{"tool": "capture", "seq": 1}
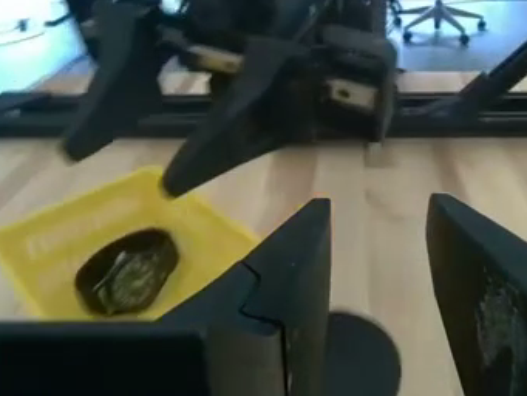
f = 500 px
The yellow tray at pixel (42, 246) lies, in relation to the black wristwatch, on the left side of it in the image.
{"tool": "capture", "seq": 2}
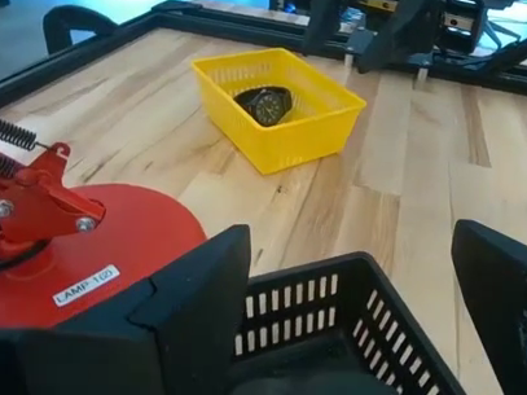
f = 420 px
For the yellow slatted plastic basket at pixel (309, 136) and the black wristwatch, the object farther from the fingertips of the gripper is the black wristwatch.
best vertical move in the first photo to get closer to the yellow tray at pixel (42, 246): down
